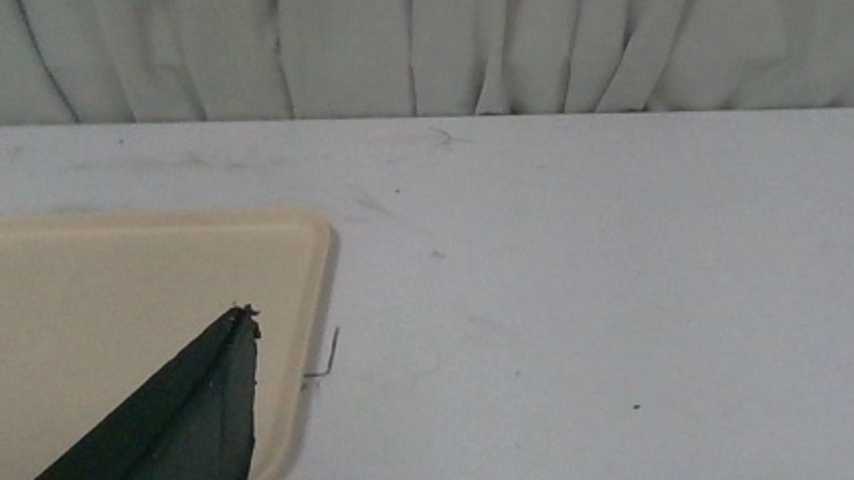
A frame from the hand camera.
> find the forward offset of the plate @ column 63, row 345 from the fingertips along the gripper's axis
[centimetres] Just the number.
25.3
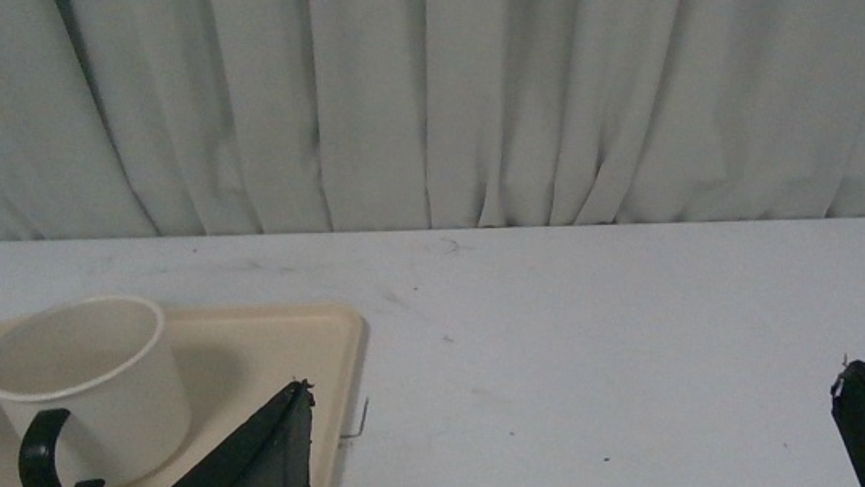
> find the forward offset of the plate @ column 325, row 338 from the fingertips along the gripper's axis
[centimetres] Just the number.
33.3
